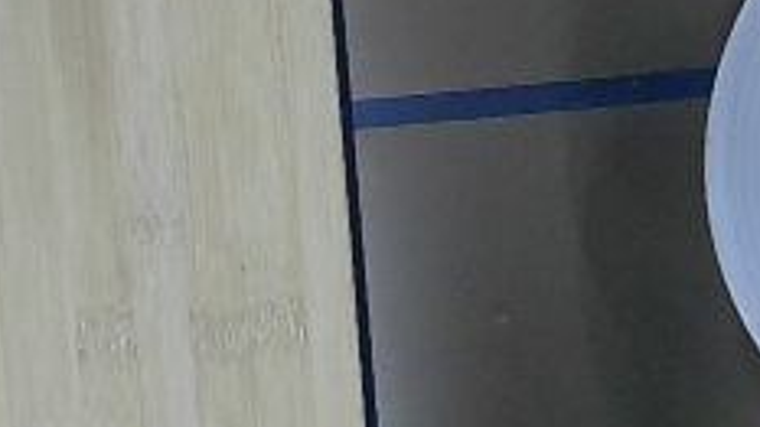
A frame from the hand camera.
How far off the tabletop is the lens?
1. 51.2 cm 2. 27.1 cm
1

